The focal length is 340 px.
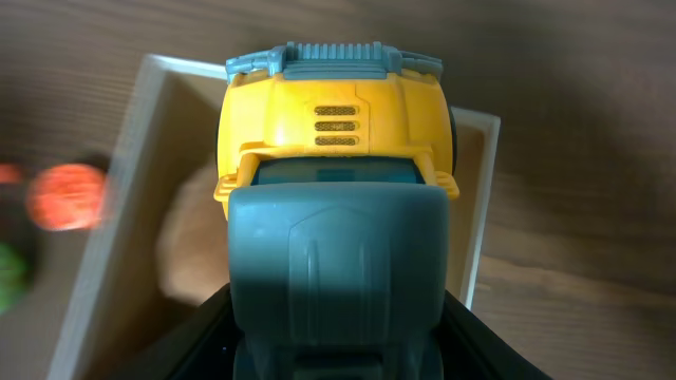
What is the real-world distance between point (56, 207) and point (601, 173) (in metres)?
0.415

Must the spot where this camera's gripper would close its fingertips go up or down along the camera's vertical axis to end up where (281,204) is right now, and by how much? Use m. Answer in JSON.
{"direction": "up", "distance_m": 0.032}

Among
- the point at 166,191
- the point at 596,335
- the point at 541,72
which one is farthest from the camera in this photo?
the point at 541,72

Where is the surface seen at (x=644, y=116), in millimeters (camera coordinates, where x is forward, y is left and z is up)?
(261, -238, 55)

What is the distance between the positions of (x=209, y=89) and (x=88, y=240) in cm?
18.5

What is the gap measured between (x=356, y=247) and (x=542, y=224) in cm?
24.7

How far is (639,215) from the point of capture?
0.251 m

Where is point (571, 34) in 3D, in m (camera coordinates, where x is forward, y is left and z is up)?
(0.274, -0.192, 0.125)

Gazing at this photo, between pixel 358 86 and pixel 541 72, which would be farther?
pixel 541 72

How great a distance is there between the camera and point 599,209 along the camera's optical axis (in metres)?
0.253

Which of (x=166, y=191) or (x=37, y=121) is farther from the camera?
(x=37, y=121)

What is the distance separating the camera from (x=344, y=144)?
76 mm

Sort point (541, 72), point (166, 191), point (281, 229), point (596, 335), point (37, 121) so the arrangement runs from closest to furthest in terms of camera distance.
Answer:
point (281, 229), point (166, 191), point (596, 335), point (541, 72), point (37, 121)

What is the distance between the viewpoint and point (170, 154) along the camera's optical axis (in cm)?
19.8

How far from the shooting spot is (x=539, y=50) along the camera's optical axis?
275 mm

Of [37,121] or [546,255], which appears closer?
[546,255]

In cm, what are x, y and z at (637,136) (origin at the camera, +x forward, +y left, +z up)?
(25.9, -23.1, 4.0)

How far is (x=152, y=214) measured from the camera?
19.6cm

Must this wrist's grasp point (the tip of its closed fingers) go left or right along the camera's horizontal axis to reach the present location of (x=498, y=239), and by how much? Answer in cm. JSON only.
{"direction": "right", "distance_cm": 12.3}

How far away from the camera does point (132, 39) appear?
305 millimetres

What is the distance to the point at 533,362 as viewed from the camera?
24.2cm

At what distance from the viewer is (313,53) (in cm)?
8.1

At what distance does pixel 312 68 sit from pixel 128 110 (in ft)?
0.921

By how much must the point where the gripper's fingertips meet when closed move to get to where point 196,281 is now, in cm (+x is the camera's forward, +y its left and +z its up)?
(8.7, 7.3, -1.5)

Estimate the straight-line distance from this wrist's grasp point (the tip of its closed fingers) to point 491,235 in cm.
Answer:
20.0

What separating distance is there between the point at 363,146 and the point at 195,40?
0.286 metres

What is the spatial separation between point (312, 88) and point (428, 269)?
4.6cm
